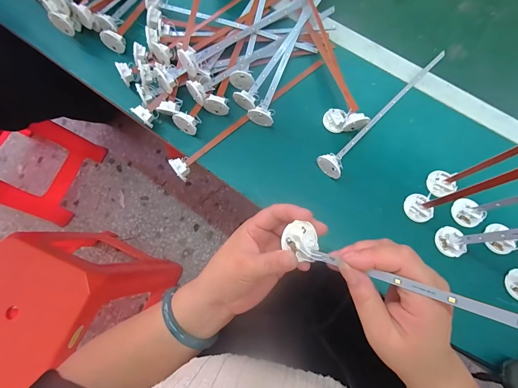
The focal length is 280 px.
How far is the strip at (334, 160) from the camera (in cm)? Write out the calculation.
Edge pixels: (443, 50), (332, 179)
Real span ≈ 25.5 cm
Span in the image = √((443 - 332)² + (179 - 50)²) = 170 px
Distance from the camera = focal length · real span / span in the image = 280 · 25.5 / 170 = 42.0 cm
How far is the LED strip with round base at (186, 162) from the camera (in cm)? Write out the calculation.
Edge pixels: (180, 179), (317, 61)
Real span ≈ 27.7 cm
Span in the image = √((317 - 180)² + (179 - 61)²) = 181 px
Distance from the camera = focal length · real span / span in the image = 280 · 27.7 / 181 = 42.9 cm
